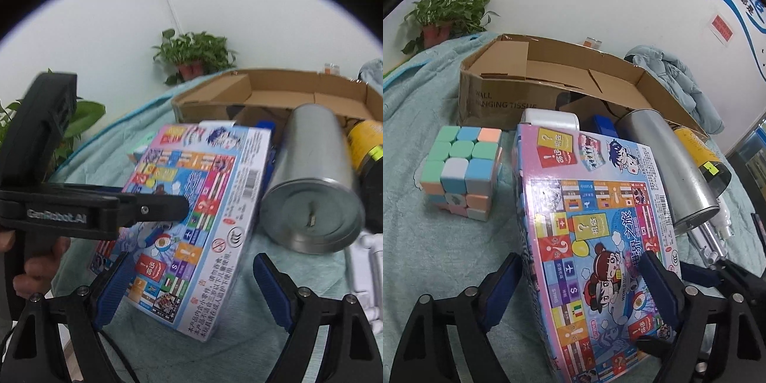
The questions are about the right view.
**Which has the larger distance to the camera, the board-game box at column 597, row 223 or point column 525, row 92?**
Point column 525, row 92

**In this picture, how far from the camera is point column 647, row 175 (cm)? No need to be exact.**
Around 14 cm

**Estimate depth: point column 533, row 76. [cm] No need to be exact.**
Around 33 cm

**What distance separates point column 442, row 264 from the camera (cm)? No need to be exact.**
Around 11 cm

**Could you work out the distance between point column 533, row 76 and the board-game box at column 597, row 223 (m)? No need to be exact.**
Around 0.36 m

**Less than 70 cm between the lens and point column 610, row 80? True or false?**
True

